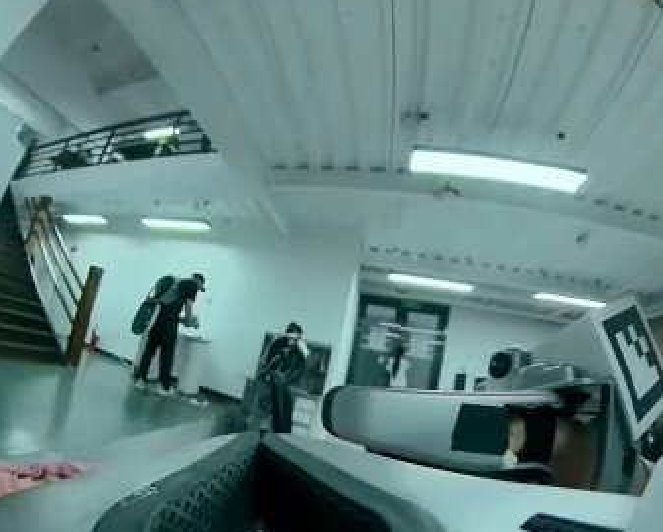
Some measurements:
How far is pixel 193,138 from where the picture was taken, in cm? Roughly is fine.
Approximately 321 centimetres

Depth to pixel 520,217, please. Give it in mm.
Approximately 2973 millimetres

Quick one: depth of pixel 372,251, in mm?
Approximately 4454 millimetres

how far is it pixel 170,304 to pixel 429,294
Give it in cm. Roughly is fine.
Approximately 429 centimetres

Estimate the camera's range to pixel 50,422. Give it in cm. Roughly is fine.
Approximately 119 centimetres

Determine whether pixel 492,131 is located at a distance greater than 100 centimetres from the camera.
Yes

